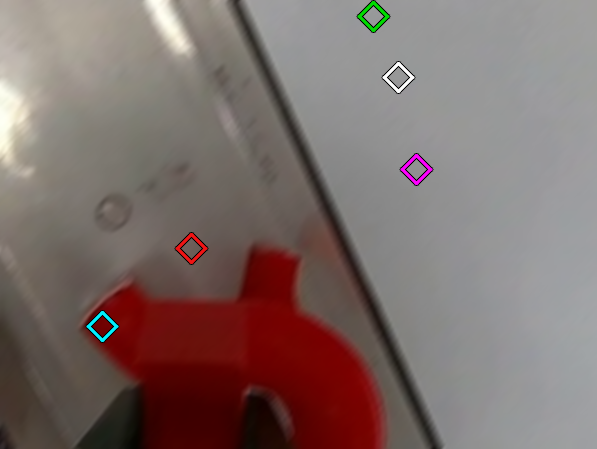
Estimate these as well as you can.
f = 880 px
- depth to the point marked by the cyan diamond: 19.9 cm.
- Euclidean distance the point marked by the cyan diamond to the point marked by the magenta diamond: 9.1 cm.
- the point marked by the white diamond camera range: 23.0 cm.
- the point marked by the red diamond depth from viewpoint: 22.2 cm.
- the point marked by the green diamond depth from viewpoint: 22.6 cm.
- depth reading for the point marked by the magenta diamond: 23.3 cm.
